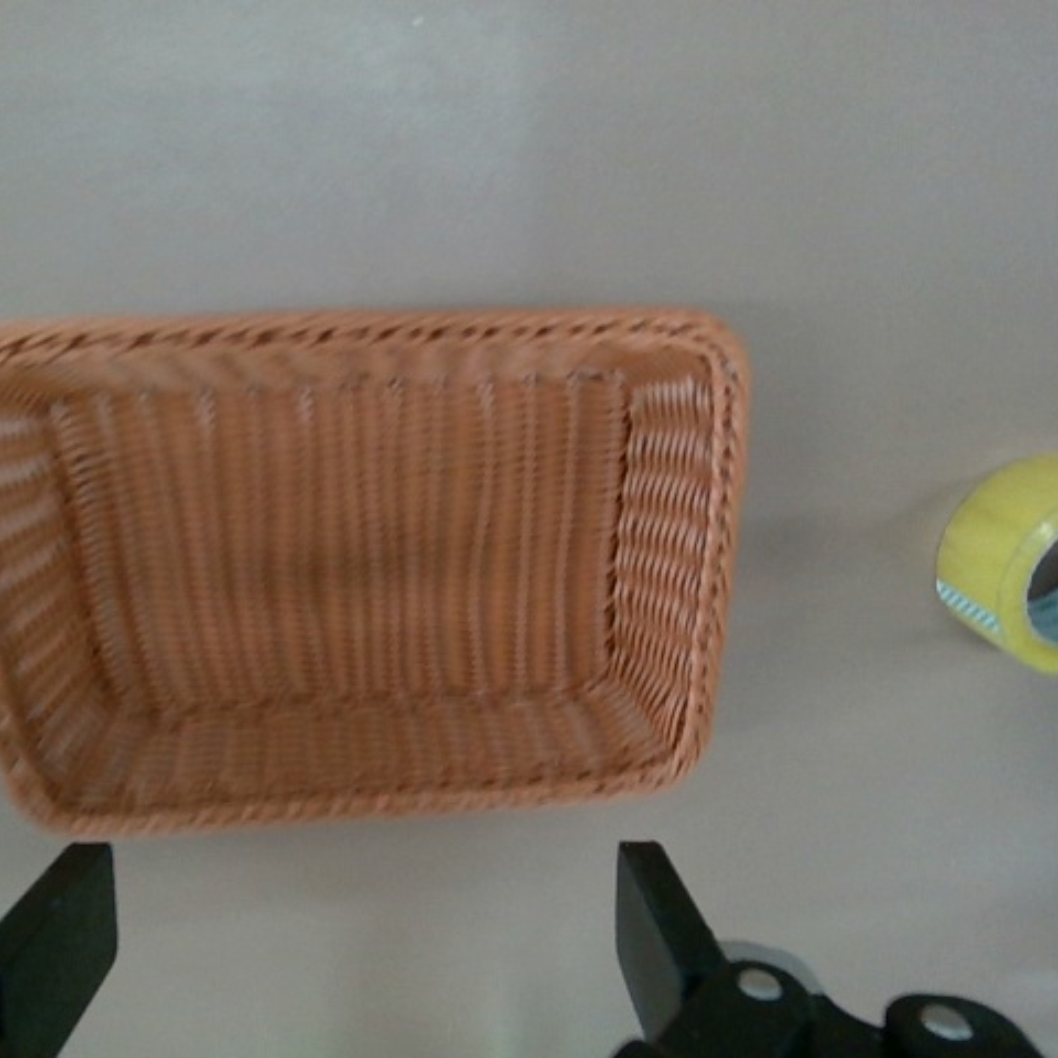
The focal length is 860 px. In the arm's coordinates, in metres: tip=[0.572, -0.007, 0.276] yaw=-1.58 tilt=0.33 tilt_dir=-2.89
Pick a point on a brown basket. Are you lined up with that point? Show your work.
Brown basket: pixel (329, 563)
Spot straight below the gripper: (347, 450)
Offset right in the picture ~ -0.012 m
Offset up in the picture ~ -0.058 m
Picture right, in the arm's axes = (cos(yaw), sin(yaw)) = (cos(-1.58), sin(-1.58)) = (-0.009, -1.000)
Picture up, in the arm's axes = (-sin(yaw), cos(yaw)) = (1.000, -0.009)
Move = offset right * picture right + offset up * picture up = -0.012 * (-0.009, -1.000) + (-0.058) * (1.000, -0.009) = (-0.058, 0.013) m
New position = tip + move = (0.572, -0.007) + (-0.058, 0.013) = (0.514, 0.006) m
Distance to move = sqrt((-0.058)**2 + 0.013**2) = 0.059 m
Lined up (within 0.02 m)? 0.059 >= 0.02, so no
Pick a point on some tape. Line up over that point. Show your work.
Tape: pixel (1043, 501)
Spot straight below the gripper: (347, 450)
Offset right in the picture ~ 0.351 m
Offset up in the picture ~ -0.038 m
Picture right, in the arm's axes = (cos(yaw), sin(yaw)) = (cos(-1.58), sin(-1.58)) = (-0.009, -1.000)
Picture up, in the arm's axes = (-sin(yaw), cos(yaw)) = (1.000, -0.009)
Move = offset right * picture right + offset up * picture up = 0.351 * (-0.009, -1.000) + (-0.038) * (1.000, -0.009) = (-0.041, -0.351) m
New position = tip + move = (0.572, -0.007) + (-0.041, -0.351) = (0.531, -0.358) m
Distance to move = sqrt((-0.041)**2 + (-0.351)**2) = 0.353 m
Lined up before the move (within 0.02 m)? 0.353 >= 0.02, so no
